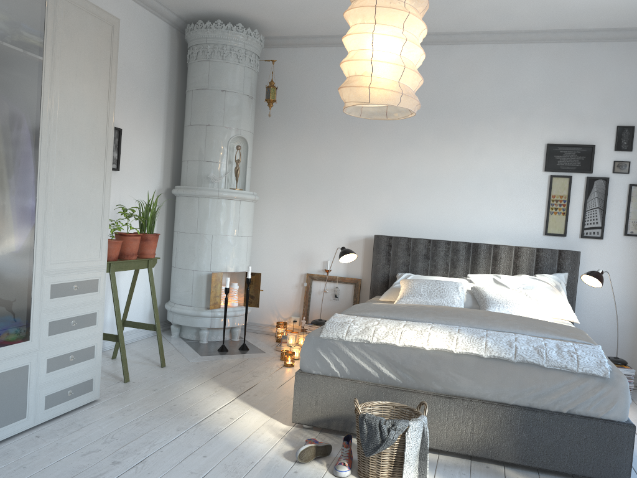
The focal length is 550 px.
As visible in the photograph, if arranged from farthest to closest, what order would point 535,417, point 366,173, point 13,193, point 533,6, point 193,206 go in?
point 366,173
point 193,206
point 533,6
point 13,193
point 535,417

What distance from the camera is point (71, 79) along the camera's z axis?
2781 mm

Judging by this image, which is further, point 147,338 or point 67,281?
point 147,338

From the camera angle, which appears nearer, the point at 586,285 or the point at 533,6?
the point at 533,6

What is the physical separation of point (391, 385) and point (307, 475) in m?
0.65

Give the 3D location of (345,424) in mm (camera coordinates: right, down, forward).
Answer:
(142, 919, 2897)

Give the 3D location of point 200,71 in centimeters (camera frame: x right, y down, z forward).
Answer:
(-101, -151, 472)

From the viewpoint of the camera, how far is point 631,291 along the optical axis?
446cm

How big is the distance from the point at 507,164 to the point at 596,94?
0.87m

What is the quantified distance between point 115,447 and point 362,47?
6.90 feet

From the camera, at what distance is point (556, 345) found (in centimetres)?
281

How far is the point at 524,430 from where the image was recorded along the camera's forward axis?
2.65 metres

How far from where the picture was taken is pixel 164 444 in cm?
267

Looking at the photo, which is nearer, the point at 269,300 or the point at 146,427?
the point at 146,427

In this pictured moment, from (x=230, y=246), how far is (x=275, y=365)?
1.15 m

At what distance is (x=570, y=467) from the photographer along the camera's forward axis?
259 centimetres

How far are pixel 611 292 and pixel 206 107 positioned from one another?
3.70m

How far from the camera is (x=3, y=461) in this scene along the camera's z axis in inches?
93.7

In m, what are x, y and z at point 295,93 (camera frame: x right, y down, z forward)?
(-0.22, -1.47, 5.23)

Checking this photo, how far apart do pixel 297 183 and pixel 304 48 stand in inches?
50.1

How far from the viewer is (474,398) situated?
8.95 feet

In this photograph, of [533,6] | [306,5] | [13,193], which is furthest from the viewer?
[306,5]

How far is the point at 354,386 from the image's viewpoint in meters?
2.88
